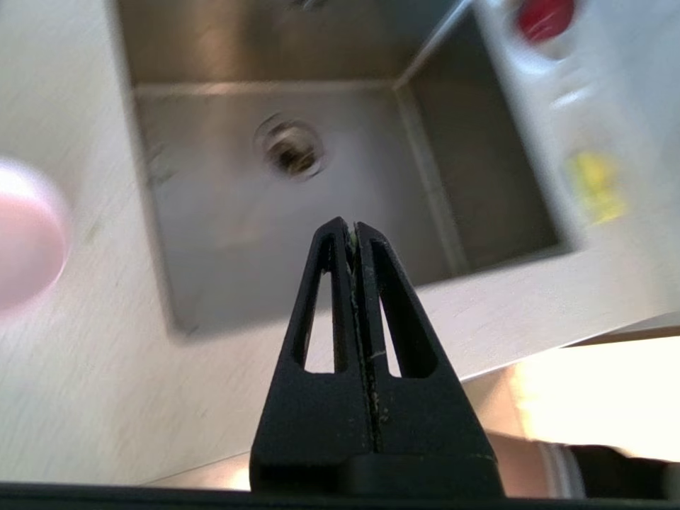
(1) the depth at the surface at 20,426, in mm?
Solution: Somewhere near 326 mm.
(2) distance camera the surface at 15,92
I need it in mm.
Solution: That's 398 mm.
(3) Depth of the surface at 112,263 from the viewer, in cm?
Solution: Around 38.7 cm.
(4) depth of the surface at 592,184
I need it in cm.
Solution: The depth is 60.9 cm.
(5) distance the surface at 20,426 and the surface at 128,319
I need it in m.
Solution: About 0.108 m apart.
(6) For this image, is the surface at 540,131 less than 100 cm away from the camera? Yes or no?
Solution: Yes
